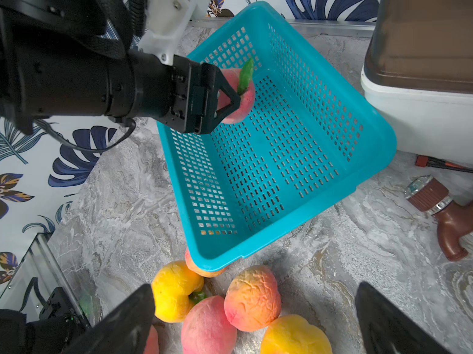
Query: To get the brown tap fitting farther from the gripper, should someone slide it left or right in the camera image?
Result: Right.
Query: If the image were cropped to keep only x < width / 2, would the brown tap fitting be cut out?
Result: Yes.
